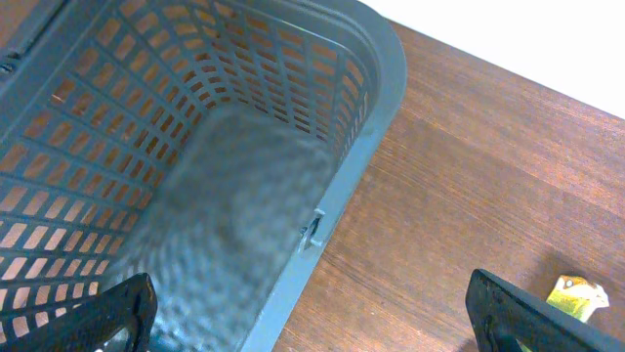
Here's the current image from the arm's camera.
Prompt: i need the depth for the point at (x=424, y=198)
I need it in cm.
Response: 47.7 cm

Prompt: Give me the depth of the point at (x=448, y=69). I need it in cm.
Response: 52.9 cm

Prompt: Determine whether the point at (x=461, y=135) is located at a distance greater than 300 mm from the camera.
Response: Yes

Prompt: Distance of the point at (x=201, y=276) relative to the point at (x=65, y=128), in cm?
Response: 24.7 cm

